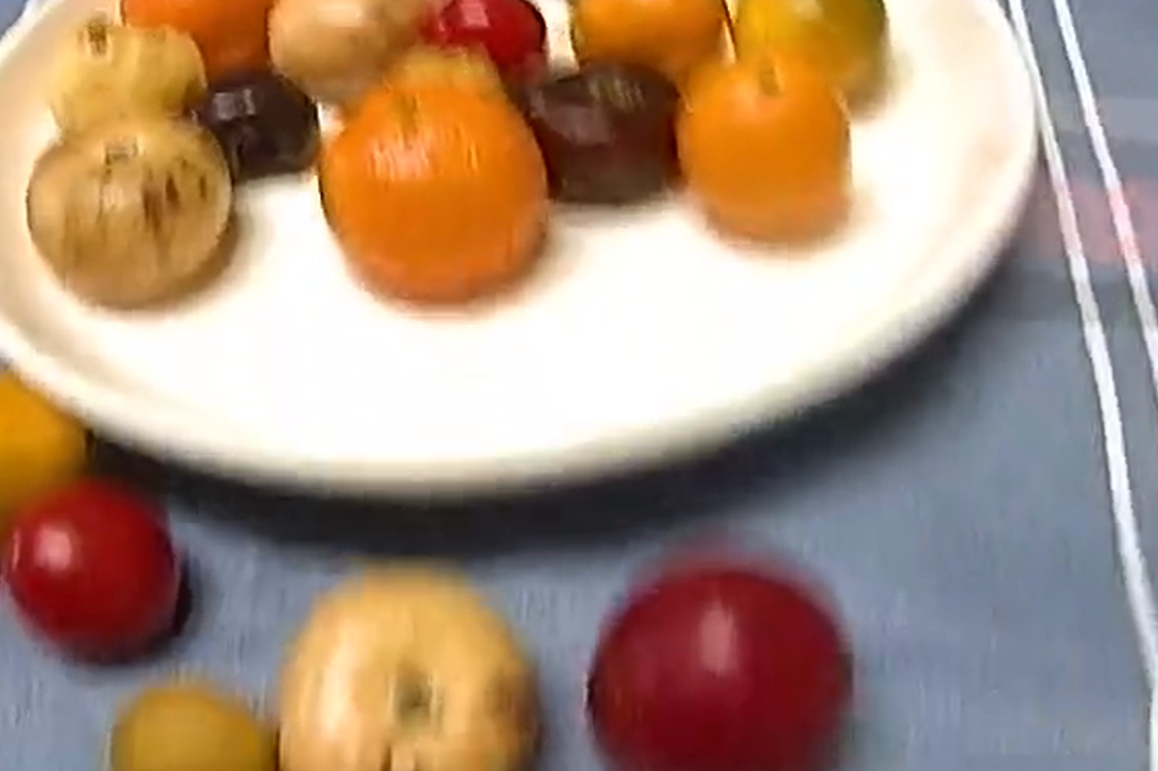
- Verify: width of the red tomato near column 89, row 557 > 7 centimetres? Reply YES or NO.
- NO
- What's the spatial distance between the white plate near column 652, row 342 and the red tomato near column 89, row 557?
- Estimated: 11.7 centimetres.
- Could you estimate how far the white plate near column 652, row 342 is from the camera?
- About 25.1 centimetres.
